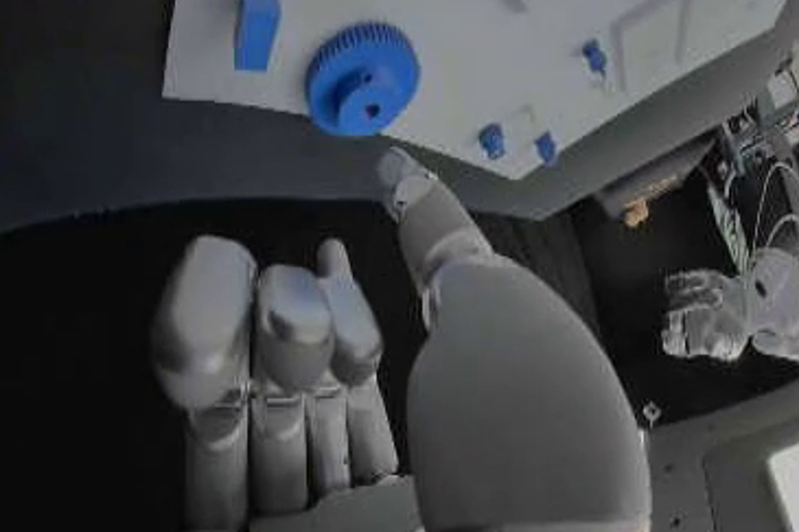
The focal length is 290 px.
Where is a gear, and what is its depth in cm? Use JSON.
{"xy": [364, 79], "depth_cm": 12.3}
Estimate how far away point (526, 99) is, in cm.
20.0
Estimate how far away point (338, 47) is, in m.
0.111
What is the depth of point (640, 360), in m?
2.239
